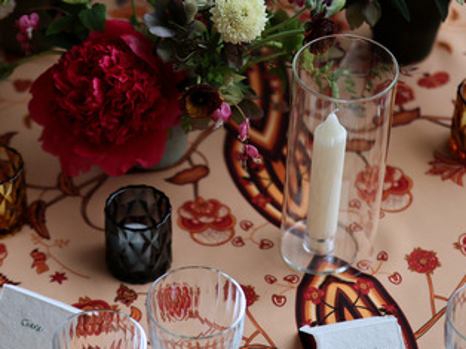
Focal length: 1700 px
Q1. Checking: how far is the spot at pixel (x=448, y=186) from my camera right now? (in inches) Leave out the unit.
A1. 79.5

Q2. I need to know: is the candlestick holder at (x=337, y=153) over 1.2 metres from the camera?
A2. yes

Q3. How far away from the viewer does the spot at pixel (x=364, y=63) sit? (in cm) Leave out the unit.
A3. 191.0

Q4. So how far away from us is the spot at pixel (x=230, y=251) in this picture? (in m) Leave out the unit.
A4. 1.953

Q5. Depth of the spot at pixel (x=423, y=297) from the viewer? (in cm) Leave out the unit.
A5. 188.1

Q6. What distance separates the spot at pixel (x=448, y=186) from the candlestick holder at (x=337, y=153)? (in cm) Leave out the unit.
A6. 24.3

